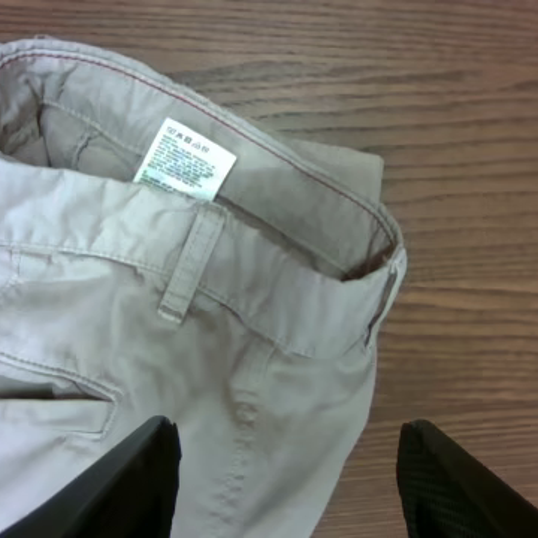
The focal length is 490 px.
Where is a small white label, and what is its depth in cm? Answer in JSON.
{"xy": [187, 163], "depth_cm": 23.8}
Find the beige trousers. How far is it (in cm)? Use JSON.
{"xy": [57, 301], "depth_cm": 21.6}
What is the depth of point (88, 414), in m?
0.219
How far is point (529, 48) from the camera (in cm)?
26.9
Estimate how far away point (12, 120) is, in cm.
23.1
